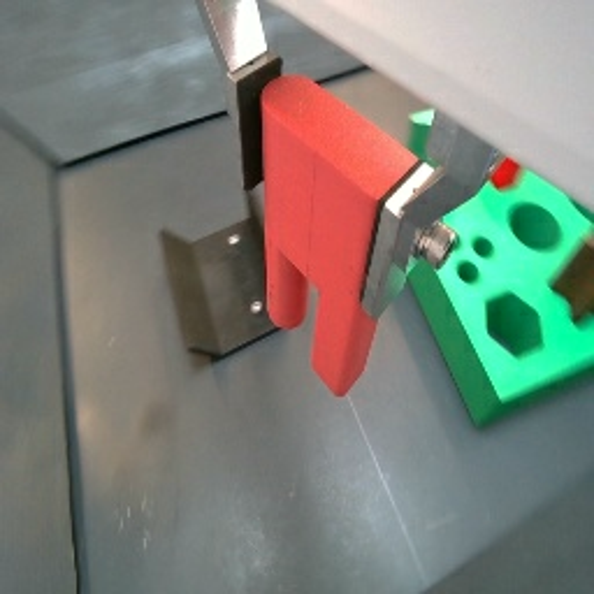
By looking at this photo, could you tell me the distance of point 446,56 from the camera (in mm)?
68

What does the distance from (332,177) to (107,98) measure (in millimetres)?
483

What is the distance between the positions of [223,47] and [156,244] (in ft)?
1.089

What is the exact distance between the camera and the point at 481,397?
1.035 ft

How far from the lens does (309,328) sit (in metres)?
0.381

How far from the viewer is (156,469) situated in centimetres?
32.1

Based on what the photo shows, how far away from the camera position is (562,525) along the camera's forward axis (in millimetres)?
279

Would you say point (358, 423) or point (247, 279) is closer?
point (358, 423)

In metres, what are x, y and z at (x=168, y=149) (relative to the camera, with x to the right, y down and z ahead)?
(-0.170, -0.157, 0.506)

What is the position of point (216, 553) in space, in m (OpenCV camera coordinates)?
(-0.059, 0.154, 0.292)

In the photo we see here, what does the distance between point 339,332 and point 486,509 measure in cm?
23.3

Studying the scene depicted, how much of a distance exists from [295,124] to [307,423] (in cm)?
24.5

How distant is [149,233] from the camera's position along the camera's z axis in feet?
1.443

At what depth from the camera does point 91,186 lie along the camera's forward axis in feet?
1.564

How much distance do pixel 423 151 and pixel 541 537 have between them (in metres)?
0.280

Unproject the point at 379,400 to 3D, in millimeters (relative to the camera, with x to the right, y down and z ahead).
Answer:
(85, 72, 346)

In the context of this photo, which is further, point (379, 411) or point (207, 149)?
point (207, 149)

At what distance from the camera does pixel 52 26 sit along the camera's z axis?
471mm

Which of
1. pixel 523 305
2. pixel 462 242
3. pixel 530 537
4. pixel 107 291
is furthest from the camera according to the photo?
pixel 107 291

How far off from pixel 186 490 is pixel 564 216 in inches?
16.77

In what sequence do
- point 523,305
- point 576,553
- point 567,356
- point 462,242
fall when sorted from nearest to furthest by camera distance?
point 576,553 < point 567,356 < point 523,305 < point 462,242

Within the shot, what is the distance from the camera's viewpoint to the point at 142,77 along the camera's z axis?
0.500m

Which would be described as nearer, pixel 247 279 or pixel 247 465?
pixel 247 465
